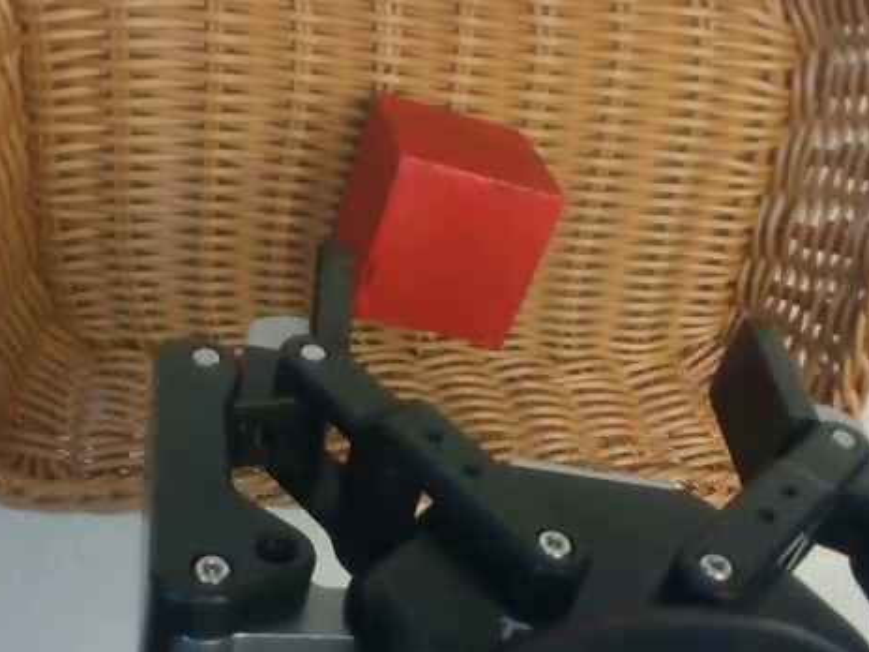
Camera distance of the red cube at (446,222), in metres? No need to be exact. 0.32 m
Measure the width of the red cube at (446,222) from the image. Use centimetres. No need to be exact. 7 cm
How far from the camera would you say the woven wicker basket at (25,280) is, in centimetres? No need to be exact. 35 cm
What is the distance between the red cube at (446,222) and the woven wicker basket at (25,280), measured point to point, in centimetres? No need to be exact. 13 cm
